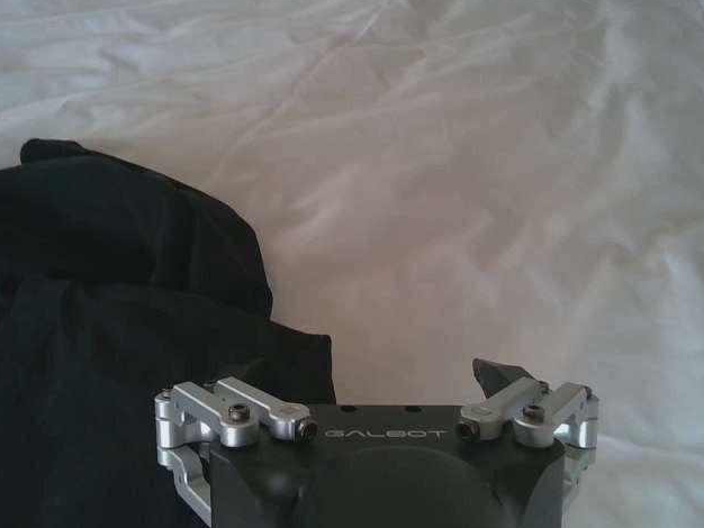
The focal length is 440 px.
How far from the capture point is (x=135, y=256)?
28.0 centimetres

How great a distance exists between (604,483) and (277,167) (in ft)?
1.086

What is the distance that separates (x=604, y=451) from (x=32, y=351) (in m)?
0.326

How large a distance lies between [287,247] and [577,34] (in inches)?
28.45

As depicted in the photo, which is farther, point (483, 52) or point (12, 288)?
point (483, 52)

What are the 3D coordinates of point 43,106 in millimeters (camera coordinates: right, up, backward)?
(-286, 147, -404)

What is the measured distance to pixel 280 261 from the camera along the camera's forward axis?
12.90 inches

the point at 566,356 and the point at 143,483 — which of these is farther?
the point at 566,356

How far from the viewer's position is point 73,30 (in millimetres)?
519

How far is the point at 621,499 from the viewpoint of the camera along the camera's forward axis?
242 mm

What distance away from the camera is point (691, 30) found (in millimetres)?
841

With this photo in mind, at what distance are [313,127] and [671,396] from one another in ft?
1.214

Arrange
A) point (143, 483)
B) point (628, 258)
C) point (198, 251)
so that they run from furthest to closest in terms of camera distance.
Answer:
point (628, 258), point (198, 251), point (143, 483)

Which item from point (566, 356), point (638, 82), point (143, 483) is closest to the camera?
point (143, 483)

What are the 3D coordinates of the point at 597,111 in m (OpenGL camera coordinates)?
(0.312, 0.194, -0.558)

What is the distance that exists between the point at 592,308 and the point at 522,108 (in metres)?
0.303

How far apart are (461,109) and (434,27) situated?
0.276 meters

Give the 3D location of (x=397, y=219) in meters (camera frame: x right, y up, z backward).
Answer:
(0.038, 0.038, -0.373)

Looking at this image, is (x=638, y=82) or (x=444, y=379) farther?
(x=638, y=82)

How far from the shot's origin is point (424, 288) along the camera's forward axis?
32.9 centimetres

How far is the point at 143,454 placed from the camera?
0.663ft

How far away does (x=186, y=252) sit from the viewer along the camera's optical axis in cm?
26.5

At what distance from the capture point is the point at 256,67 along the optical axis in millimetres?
519
